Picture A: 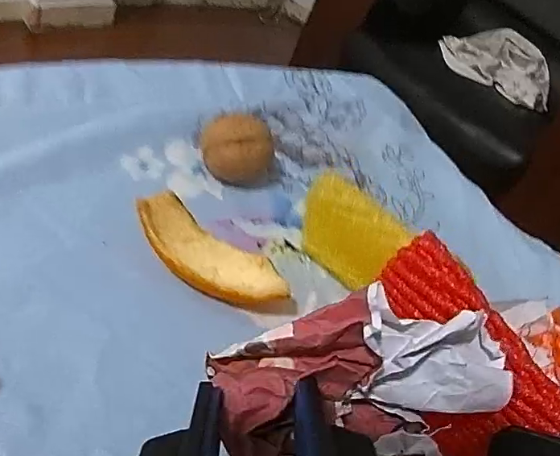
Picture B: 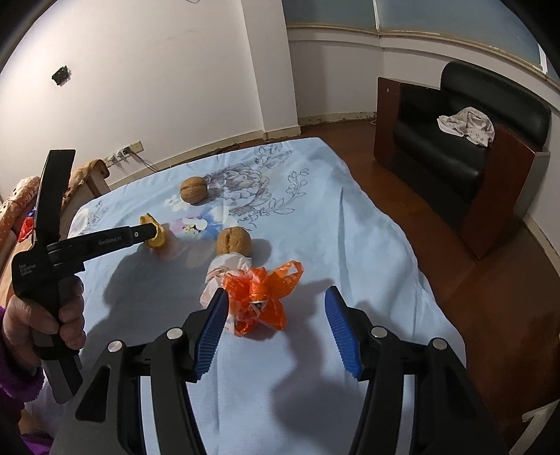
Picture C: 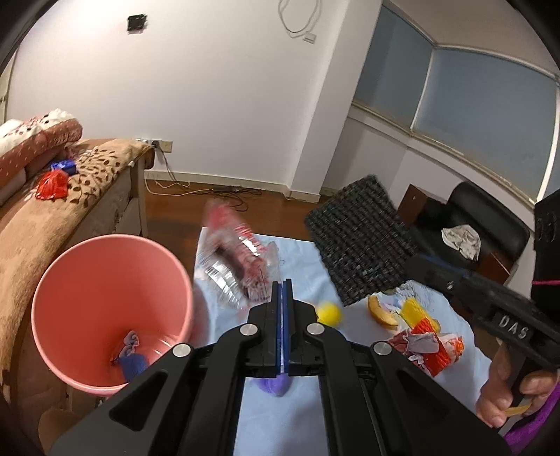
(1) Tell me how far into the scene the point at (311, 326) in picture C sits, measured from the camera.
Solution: About 8.0 cm
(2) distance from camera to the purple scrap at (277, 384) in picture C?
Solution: About 18.9 cm
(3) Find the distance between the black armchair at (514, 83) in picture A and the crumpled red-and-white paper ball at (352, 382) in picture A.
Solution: About 131.2 cm
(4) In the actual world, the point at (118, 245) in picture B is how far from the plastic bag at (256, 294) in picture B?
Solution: About 12.5 cm
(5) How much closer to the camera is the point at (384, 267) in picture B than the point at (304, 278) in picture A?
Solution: 6.9 cm
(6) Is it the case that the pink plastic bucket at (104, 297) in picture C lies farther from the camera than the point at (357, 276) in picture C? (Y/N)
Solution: Y
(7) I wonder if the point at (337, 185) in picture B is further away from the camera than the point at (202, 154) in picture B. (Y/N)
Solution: N
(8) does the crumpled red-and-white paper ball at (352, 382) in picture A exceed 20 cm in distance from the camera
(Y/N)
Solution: N
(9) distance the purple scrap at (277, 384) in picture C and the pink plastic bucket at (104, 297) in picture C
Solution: About 29.8 cm
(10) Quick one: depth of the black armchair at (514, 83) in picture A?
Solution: About 120.0 cm
